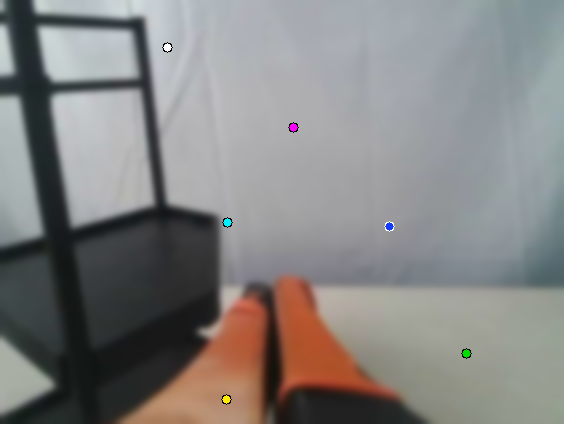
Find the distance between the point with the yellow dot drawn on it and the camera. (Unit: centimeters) around 6.8 centimetres
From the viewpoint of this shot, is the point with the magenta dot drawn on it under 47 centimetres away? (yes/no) no
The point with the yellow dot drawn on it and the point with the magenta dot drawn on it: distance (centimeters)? around 67.0 centimetres
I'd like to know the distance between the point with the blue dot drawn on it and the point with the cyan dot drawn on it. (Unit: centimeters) around 26.4 centimetres
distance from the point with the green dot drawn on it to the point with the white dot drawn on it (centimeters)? around 59.7 centimetres
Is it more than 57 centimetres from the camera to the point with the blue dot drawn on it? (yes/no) yes
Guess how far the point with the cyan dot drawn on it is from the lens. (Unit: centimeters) around 78.3 centimetres
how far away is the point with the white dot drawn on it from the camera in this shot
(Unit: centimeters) around 72.3 centimetres
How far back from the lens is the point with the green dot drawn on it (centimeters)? around 52.5 centimetres
